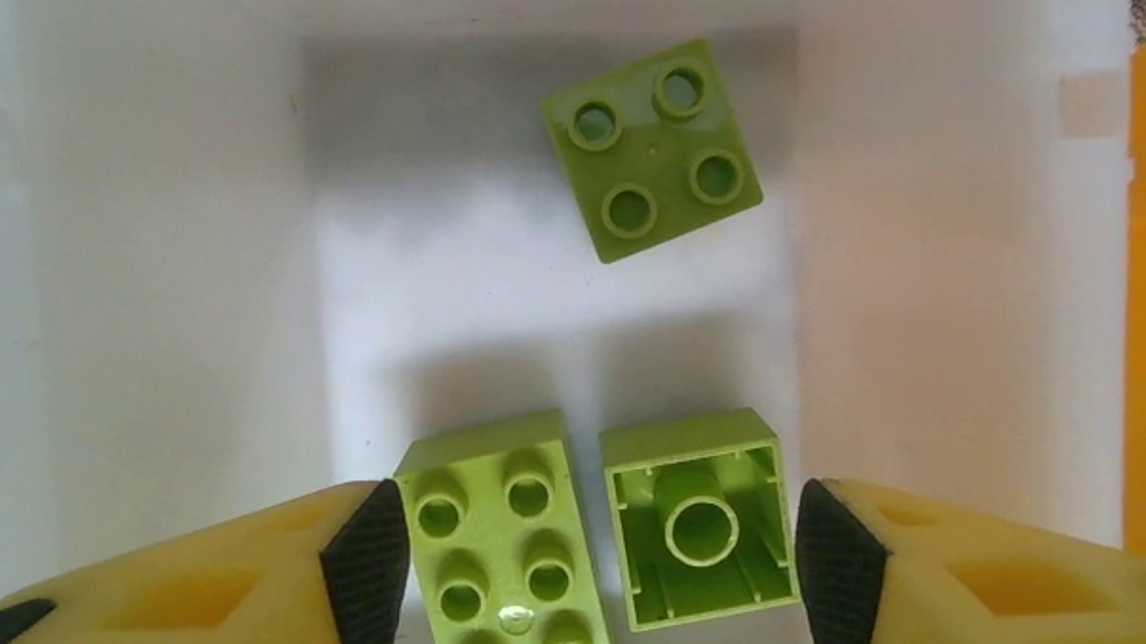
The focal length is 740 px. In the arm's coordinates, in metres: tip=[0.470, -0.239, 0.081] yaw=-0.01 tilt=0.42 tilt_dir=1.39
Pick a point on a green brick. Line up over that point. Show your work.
Green brick: pixel (694, 485)
Going straight down, the gripper lands at: (584, 400)
Offset right in the picture ≈ 0.018 m
Offset up in the picture ≈ -0.011 m
Picture right, in the arm's axes = (cos(yaw), sin(yaw)) = (cos(-0.01), sin(-0.01)) = (1.000, -0.010)
Picture up, in the arm's axes = (-sin(yaw), cos(yaw)) = (0.010, 1.000)
Move = offset right × picture right + offset up × picture up = 0.018 × (1.000, -0.010) + (-0.011) × (0.010, 1.000) = (0.018, -0.011) m
New position = tip + move = (0.470, -0.239) + (0.018, -0.011) = (0.488, -0.250) m
Distance to move = √(0.018² + (-0.011)²) = 0.021 m
Lined up before moving (within 0.02 m)? 0.021 ≥ 0.02, so no
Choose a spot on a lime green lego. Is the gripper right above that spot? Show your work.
Lime green lego: pixel (652, 152)
Going straight down, the gripper lands at: (584, 400)
Offset right in the picture ≈ 0.012 m
Offset up in the picture ≈ 0.049 m
Picture right, in the arm's axes = (cos(yaw), sin(yaw)) = (cos(-0.01), sin(-0.01)) = (1.000, -0.010)
Picture up, in the arm's axes = (-sin(yaw), cos(yaw)) = (0.010, 1.000)
Move = offset right × picture right + offset up × picture up = 0.012 × (1.000, -0.010) + 0.049 × (0.010, 1.000) = (0.012, 0.049) m
New position = tip + move = (0.470, -0.239) + (0.012, 0.049) = (0.482, -0.190) m
Distance to move = √(0.012² + 0.049²) = 0.050 m
Lined up (within 0.02 m)? 0.050 ≥ 0.02, so no
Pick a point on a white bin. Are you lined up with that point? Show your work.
White bin: pixel (286, 247)
Going straight down, the gripper lands at: (584, 400)
Offset right in the picture ≈ -0.054 m
Offset up in the picture ≈ 0.033 m
Picture right, in the arm's axes = (cos(yaw), sin(yaw)) = (cos(-0.01), sin(-0.01)) = (1.000, -0.010)
Picture up, in the arm's axes = (-sin(yaw), cos(yaw)) = (0.010, 1.000)
Move = offset right × picture right + offset up × picture up = -0.054 × (1.000, -0.010) + 0.033 × (0.010, 1.000) = (-0.054, 0.034) m
New position = tip + move = (0.470, -0.239) + (-0.054, 0.034) = (0.416, -0.205) m
Distance to move = √((-0.054)² + 0.034²) = 0.064 m
Lined up (within 0.02 m)? 0.064 ≥ 0.02, so no
